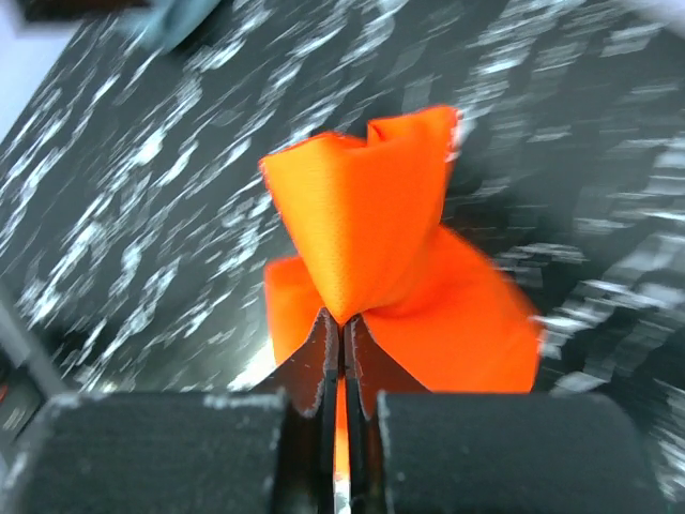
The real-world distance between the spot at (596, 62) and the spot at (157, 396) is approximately forty-four centimetres.
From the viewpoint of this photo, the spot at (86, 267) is fifty-four centimetres away.
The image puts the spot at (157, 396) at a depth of three centimetres.
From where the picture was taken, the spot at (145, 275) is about fifty-one centimetres away.
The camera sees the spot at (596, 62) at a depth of thirty-six centimetres.
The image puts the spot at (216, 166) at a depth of forty-eight centimetres.
